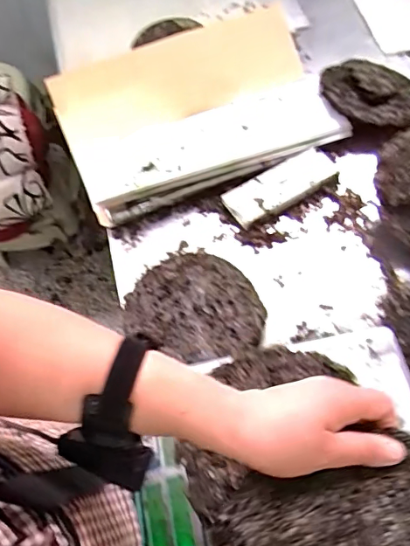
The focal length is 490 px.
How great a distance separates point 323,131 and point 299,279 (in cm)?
28.5

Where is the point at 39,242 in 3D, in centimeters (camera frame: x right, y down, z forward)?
(-48.5, -8.9, 144.2)

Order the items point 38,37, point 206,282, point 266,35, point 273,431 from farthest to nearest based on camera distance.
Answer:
point 38,37 → point 266,35 → point 206,282 → point 273,431

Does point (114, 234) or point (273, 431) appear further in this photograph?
point (114, 234)

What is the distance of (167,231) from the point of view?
84.1 cm

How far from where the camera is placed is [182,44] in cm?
93.1

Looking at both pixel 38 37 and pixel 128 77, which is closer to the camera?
pixel 128 77

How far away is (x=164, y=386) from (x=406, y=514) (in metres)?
0.18

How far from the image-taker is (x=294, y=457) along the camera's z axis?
13.12 inches

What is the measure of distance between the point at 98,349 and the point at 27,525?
12.8 centimetres

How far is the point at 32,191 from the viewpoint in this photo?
1214 mm

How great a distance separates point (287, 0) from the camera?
115.1 centimetres

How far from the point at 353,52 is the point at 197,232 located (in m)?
0.53

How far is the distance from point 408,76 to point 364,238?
0.41 metres

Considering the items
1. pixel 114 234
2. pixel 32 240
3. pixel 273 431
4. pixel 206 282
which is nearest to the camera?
pixel 273 431

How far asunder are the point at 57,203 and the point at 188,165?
27.82 inches

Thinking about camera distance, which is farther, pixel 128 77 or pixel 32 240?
pixel 32 240

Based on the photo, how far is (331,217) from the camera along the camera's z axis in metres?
0.83

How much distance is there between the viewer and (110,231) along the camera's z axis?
84.7 cm

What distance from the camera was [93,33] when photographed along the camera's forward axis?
128.9 centimetres

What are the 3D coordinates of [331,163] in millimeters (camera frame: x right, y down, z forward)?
(225, -193, 879)

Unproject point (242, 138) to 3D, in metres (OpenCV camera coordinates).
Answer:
(0.066, -0.236, 0.873)

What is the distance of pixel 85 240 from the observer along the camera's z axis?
152.2 centimetres
